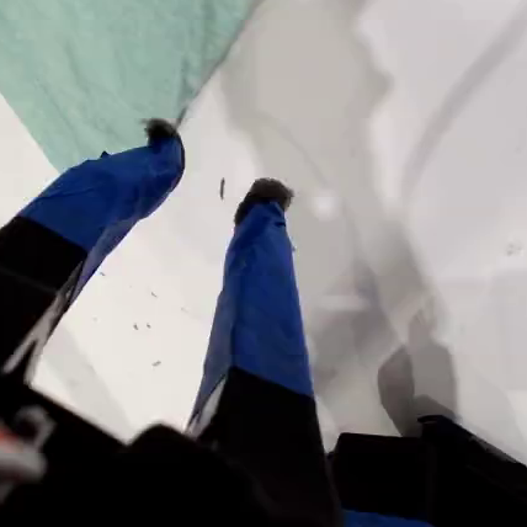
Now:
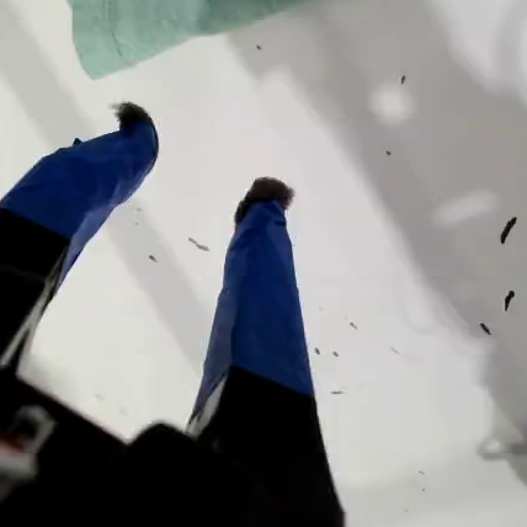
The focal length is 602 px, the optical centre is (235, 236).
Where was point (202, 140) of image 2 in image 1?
[17, 150]
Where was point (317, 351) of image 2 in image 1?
[131, 320]
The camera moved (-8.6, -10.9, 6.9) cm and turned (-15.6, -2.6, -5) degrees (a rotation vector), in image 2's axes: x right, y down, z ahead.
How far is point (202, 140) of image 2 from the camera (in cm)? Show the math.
In image 1: (17, 150)
Lens distortion: small
Without the rotation = (17, 150) rotated by (15.6, 2.6, 5) degrees = (47, -45)
Disparity in y = -45 − 140 = -185 px
Pixels from centre = -45 − 236 = -281 px
Depth = (focal length × move down − pixels from centre × move ahead) ÷ disparity = (602 × (-10.9) − (-281) × 6.9) ÷ (-185) = (-6561.8 − (-1938.9)) ÷ (-185) = -4622.9 ÷ (-185) = 25.0 cm
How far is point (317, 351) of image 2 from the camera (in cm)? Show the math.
In image 1: (131, 320)
Lens distortion: small
Without the rotation = (131, 320) rotated by (15.6, 2.6, 5) degrees = (159, 147)
Disparity in y = 147 − 351 = -204 px
Pixels from centre = 147 − 236 = -89 px
Depth = (focal length × move down − pixels from centre × move ahead) ÷ disparity = (602 × (-10.9) − (-89) × 6.9) ÷ (-204) = (-6561.8 − (-614.1)) ÷ (-204) = -5947.7 ÷ (-204) = 29.2 cm
